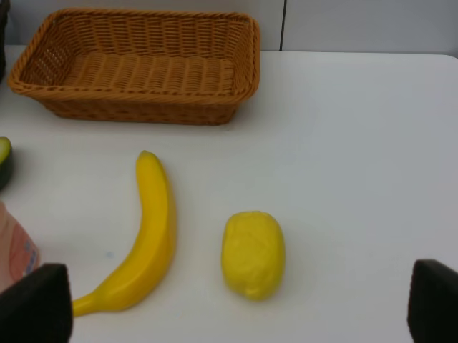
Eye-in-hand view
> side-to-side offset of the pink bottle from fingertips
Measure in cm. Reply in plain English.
That's 19.0 cm left.
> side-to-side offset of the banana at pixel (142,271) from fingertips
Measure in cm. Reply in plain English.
That's 8.1 cm left.
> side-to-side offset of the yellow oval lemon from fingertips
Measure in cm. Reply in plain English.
That's 1.8 cm right.
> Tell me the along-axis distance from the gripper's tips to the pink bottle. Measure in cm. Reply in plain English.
23.3 cm more.
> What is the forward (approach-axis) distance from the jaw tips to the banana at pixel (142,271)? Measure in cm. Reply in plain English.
22.4 cm more.
